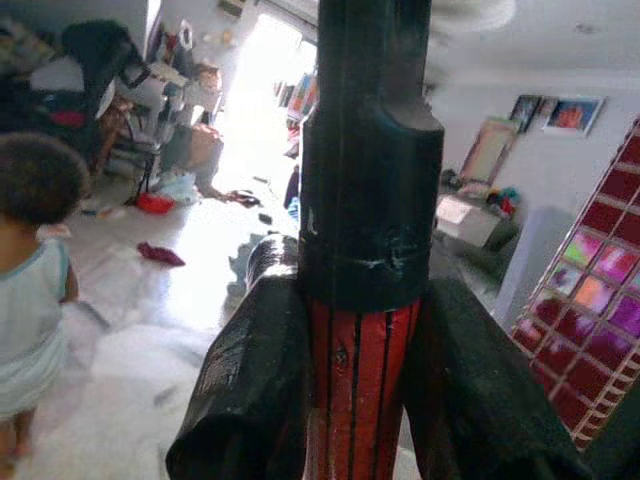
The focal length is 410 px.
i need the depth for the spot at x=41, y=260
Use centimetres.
roughly 73.6 centimetres

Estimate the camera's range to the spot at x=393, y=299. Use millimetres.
roughly 66 millimetres

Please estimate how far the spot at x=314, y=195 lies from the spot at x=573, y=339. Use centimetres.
roughly 62.4 centimetres

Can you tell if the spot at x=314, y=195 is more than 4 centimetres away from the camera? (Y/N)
Y

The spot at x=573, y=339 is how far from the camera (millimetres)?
roughly 565 millimetres

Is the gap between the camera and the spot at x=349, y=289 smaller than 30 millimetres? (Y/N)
N

